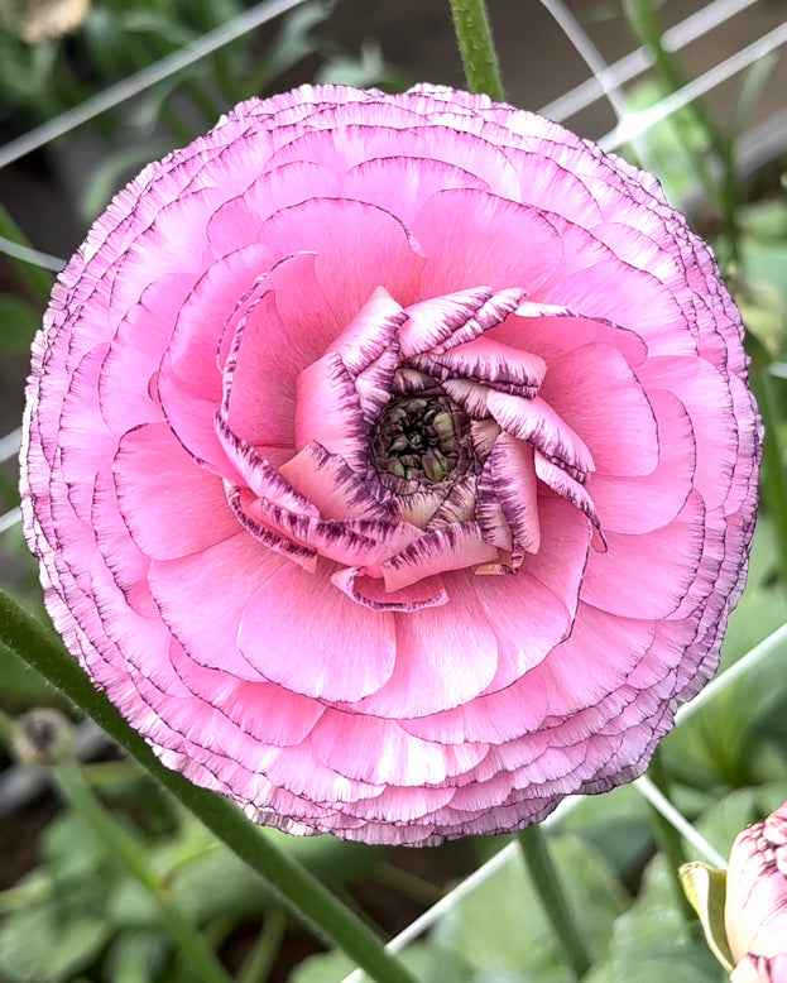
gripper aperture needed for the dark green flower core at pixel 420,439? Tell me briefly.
My estimate is 13 mm.
